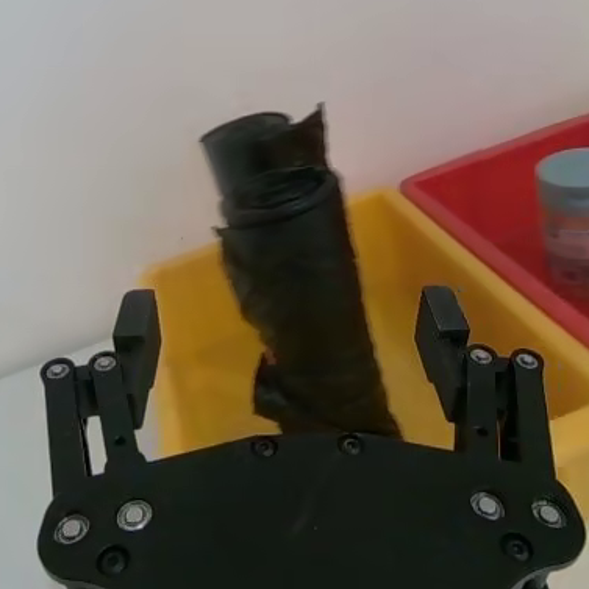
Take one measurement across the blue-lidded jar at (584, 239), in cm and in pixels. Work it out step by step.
Actual size ≈ 8.5 cm
Edges: (584, 149), (584, 296)
Size in pixels = 296 − 149 = 147 px
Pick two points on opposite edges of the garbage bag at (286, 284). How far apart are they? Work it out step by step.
Actual size ≈ 4.7 cm
Edges: (236, 296), (355, 268)
Size in pixels = √((355 − 236)² + (296 − 268)²) = 122 px
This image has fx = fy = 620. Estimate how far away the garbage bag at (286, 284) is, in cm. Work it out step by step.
Depth = focal length × actual size / size in pixels = 620 × 4.7 / 122 = 23.9 cm
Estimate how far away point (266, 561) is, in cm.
9.5
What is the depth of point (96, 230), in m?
0.403
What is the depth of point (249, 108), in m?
0.400
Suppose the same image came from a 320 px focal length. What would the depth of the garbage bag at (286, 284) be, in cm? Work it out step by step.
Depth = focal length × actual size / size in pixels = 320 × 4.7 / 122 = 12.3 cm
